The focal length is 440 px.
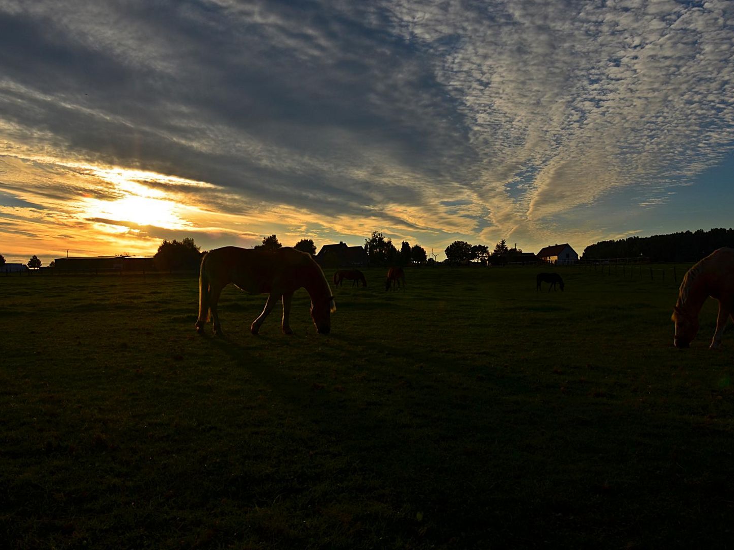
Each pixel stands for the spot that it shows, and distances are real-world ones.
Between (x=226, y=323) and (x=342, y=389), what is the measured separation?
31.8 feet

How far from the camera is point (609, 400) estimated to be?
7.24m

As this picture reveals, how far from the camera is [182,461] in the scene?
4725 millimetres

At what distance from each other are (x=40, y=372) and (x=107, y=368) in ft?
3.94

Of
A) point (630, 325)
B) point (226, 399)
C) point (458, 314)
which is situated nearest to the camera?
point (226, 399)

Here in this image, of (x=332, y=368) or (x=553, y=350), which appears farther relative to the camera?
(x=553, y=350)

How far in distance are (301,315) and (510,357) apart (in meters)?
10.2

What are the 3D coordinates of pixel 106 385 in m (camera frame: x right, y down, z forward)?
(-4.70, 1.99, 7.73)

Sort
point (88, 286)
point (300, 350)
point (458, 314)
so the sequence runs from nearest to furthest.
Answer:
point (300, 350) < point (458, 314) < point (88, 286)

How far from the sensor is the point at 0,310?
19.2 meters

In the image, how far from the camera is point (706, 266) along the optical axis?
1192 centimetres

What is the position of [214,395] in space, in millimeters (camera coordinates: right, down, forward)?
(-2547, 2017, 7205)

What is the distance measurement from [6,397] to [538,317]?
17188 millimetres

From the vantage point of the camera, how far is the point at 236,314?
18690 mm

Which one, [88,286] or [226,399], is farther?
[88,286]

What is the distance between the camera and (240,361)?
9.74 meters

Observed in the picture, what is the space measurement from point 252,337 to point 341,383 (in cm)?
561

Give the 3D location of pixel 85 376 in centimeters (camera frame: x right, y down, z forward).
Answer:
(-551, 199, 838)

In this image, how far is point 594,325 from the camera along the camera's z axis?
15.9m

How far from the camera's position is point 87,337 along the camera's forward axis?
12.6m

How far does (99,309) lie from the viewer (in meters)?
20.4

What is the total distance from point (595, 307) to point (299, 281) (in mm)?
14833

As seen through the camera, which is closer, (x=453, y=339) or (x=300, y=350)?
(x=300, y=350)
